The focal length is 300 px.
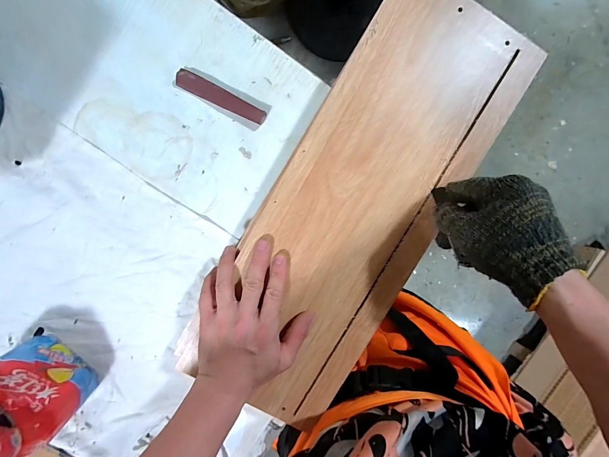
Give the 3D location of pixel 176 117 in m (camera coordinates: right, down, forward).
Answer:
(-0.158, -0.136, 0.373)

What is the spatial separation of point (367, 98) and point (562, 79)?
1.397 meters

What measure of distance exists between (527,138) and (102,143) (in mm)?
1464

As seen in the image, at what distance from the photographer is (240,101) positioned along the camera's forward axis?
1.231ft

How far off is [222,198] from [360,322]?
232mm

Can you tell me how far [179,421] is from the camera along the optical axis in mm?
297

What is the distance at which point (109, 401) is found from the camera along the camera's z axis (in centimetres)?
41.4

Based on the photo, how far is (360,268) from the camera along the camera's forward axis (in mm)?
349

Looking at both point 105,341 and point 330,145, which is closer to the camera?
point 330,145

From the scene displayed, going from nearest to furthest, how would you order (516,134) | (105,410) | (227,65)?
1. (227,65)
2. (105,410)
3. (516,134)

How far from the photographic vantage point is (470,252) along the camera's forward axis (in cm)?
25.7

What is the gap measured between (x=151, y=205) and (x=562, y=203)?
1585 mm

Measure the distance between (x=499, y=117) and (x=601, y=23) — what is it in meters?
1.433

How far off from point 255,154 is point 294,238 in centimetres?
12.6

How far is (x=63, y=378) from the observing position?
1.182 feet

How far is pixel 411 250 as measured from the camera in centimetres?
34.9

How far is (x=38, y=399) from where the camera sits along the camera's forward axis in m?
0.330

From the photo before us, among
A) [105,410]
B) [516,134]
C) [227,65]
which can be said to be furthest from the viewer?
[516,134]

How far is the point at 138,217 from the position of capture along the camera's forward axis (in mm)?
384

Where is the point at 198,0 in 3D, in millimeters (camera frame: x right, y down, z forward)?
(-124, -268, 355)

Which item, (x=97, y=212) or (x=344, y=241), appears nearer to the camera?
(x=344, y=241)

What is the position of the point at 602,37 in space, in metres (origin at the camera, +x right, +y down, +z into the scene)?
(1.185, -0.758, 1.198)

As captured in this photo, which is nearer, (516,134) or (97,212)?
(97,212)
